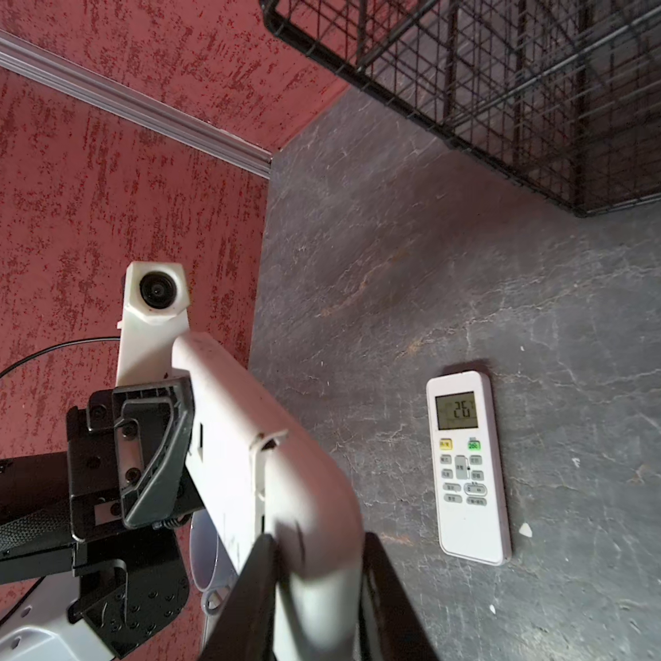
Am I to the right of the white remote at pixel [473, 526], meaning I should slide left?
no
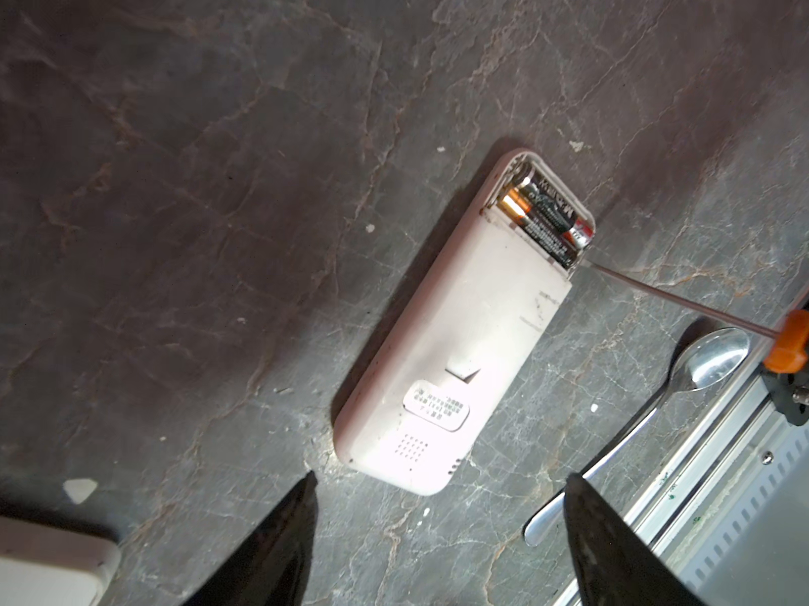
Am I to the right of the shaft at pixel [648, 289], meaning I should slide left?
no
